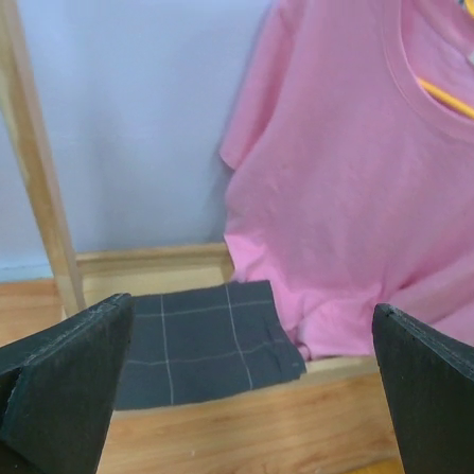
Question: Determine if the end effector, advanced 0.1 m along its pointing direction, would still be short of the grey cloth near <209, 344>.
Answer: Yes.

